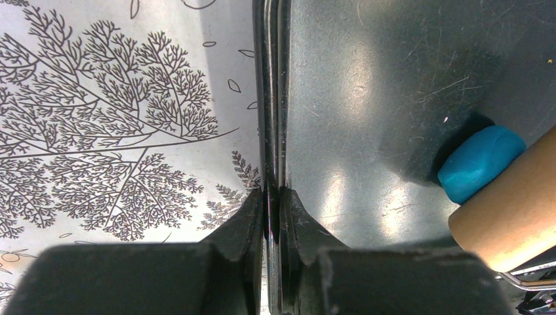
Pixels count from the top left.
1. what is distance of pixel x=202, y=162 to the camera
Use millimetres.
around 131 mm
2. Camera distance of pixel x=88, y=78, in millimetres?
around 99 mm
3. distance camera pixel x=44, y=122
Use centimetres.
around 10.4 cm
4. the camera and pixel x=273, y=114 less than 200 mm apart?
yes
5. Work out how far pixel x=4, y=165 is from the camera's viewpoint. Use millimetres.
around 110 mm
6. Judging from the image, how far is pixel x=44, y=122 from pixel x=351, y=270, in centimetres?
around 12.3 cm
